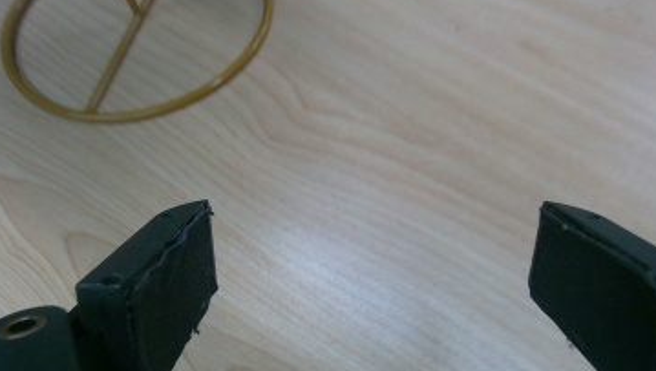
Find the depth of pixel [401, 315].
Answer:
16.0 cm.
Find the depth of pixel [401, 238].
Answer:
17.4 cm.
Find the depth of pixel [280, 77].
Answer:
21.8 cm.
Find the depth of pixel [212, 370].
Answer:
15.3 cm.
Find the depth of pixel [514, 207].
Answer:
17.9 cm.
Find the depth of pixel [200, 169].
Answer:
19.4 cm.
